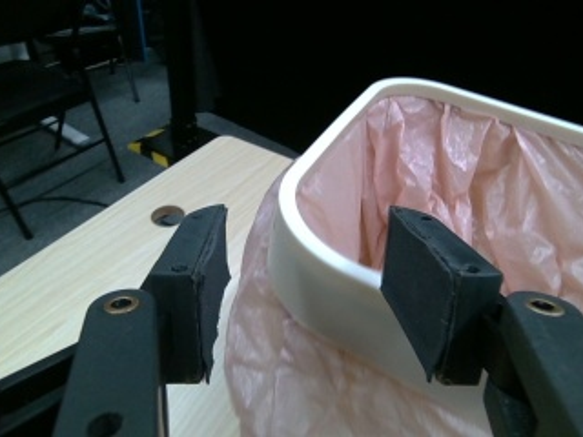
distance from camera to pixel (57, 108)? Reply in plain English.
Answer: I'd say 1.273 m.
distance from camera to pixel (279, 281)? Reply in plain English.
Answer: I'd say 0.140 m.
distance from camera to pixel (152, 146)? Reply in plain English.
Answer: I'd say 1.796 m.
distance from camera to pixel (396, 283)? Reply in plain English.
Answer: I'd say 0.094 m.
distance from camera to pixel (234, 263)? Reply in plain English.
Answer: I'd say 0.525 m.
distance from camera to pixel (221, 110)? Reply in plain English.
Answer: I'd say 1.773 m.
